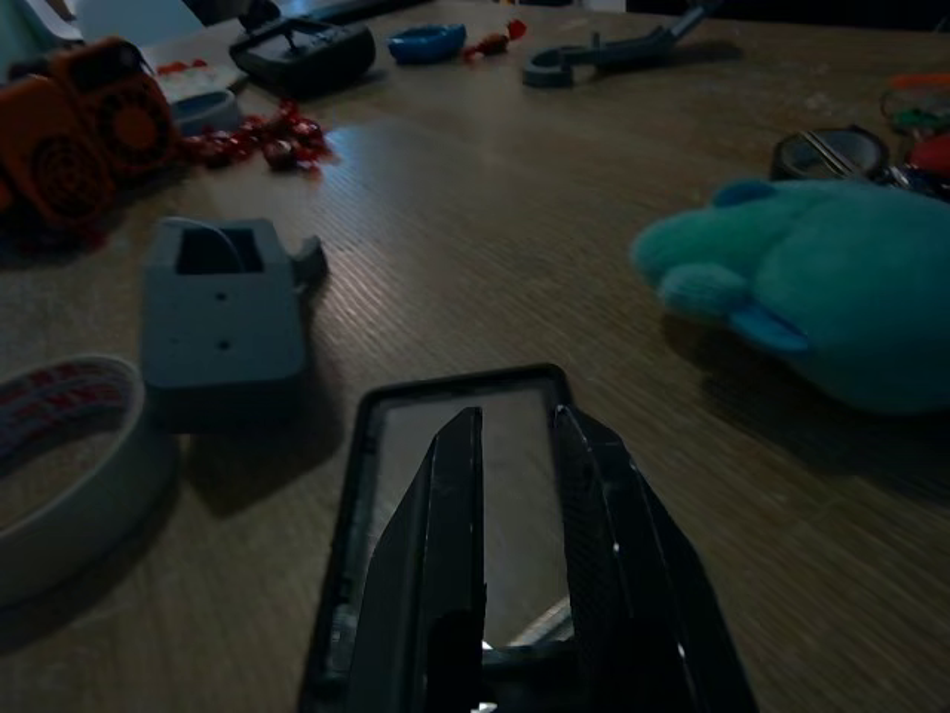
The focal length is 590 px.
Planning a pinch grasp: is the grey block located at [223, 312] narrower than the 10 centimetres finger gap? yes
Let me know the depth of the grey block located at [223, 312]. It's 185 millimetres away.
